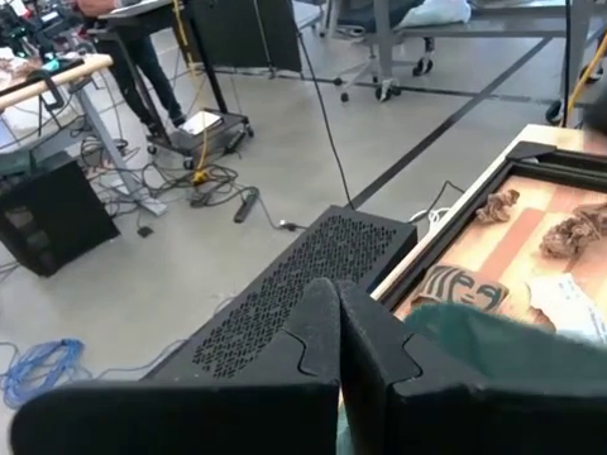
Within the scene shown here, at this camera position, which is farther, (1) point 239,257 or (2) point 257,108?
(2) point 257,108

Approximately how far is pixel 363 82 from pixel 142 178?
1.86 meters

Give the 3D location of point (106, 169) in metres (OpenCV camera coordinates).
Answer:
(-1.246, -0.364, 2.588)

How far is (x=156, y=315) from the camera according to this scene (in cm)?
174.7

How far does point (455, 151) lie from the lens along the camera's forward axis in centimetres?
222.6

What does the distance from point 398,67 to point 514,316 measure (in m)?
3.27

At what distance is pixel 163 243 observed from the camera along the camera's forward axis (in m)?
2.15

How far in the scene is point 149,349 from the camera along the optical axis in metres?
1.60

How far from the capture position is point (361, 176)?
2.24m

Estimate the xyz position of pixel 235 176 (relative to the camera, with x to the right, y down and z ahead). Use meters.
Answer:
(-0.419, -0.316, 2.545)

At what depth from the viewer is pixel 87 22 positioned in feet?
7.50

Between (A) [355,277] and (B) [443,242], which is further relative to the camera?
(A) [355,277]

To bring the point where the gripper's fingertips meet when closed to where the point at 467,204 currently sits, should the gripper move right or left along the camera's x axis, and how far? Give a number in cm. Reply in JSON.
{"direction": "right", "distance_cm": 24.3}

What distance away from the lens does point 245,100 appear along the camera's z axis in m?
3.58

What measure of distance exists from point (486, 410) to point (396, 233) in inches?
35.96

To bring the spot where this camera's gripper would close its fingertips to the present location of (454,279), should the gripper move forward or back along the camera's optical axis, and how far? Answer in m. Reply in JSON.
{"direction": "forward", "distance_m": 0.392}

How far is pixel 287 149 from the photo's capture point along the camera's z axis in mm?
2682

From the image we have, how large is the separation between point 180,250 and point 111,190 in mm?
813

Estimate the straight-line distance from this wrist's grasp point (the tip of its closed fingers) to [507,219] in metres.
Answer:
0.58

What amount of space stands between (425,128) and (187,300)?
1.72 m

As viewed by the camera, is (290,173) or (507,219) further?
(290,173)

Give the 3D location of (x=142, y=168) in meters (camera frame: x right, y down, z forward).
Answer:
(-1.077, -0.392, 2.733)

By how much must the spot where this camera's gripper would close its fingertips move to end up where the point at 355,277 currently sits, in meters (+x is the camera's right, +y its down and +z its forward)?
(0.099, 0.084, 0.743)

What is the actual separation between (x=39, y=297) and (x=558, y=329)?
225.2cm

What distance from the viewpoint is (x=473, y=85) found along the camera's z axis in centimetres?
282.2

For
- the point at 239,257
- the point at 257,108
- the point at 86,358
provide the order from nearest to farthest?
the point at 86,358 → the point at 239,257 → the point at 257,108

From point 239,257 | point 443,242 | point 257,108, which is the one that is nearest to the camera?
point 443,242
